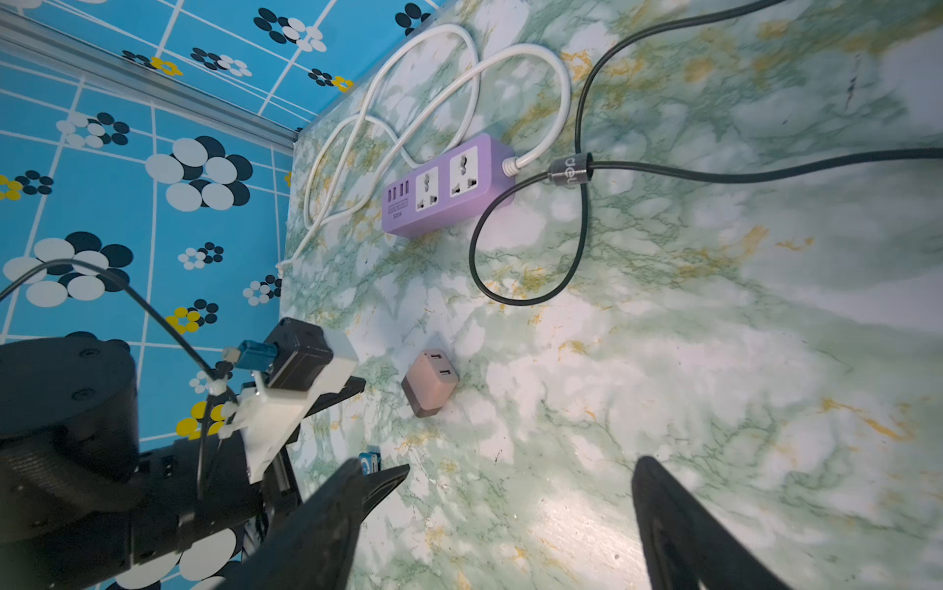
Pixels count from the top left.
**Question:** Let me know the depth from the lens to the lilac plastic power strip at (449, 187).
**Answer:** 292mm

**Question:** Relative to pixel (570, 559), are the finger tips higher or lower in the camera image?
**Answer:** higher

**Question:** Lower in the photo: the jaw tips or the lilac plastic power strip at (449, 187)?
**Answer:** the jaw tips

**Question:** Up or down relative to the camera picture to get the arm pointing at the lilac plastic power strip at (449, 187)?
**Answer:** up

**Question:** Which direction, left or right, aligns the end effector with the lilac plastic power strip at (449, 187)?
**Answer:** left

